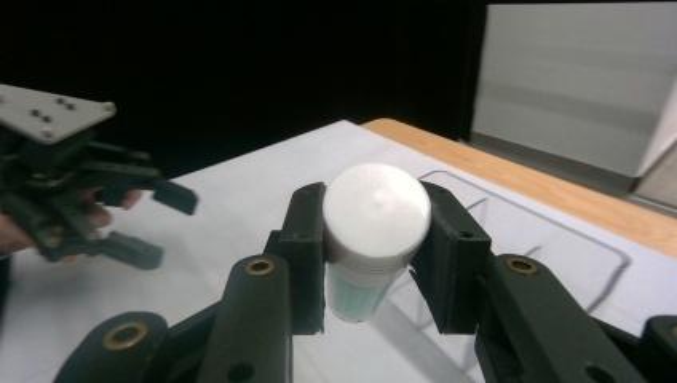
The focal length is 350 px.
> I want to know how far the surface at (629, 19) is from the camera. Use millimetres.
I'd say 1176 millimetres.
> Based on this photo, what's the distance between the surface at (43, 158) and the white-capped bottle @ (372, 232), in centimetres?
It comes to 25.3 centimetres.
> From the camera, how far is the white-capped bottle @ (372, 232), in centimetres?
Looks like 8.4 centimetres.
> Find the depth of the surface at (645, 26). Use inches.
The depth is 45.4 inches.
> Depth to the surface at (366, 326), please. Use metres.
0.268 metres from the camera.
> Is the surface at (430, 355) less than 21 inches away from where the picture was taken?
Yes.
